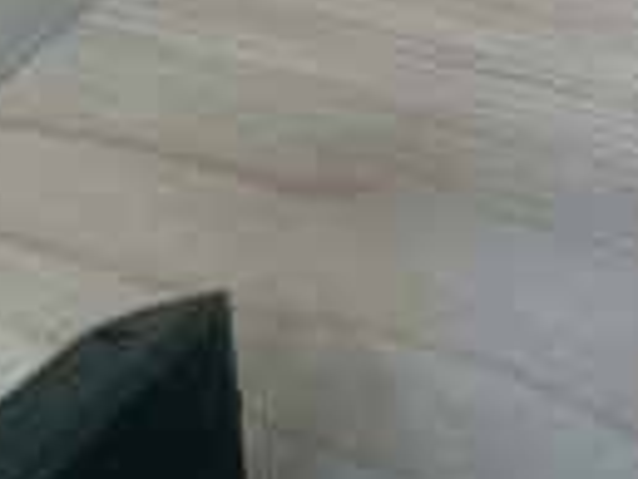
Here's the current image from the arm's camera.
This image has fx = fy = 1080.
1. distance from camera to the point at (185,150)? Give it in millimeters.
Looks like 129 mm.
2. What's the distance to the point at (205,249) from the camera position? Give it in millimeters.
The camera is 122 mm from the point at (205,249).
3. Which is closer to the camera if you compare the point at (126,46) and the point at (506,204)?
Closer: the point at (506,204)
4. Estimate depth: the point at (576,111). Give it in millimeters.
The depth is 121 mm.
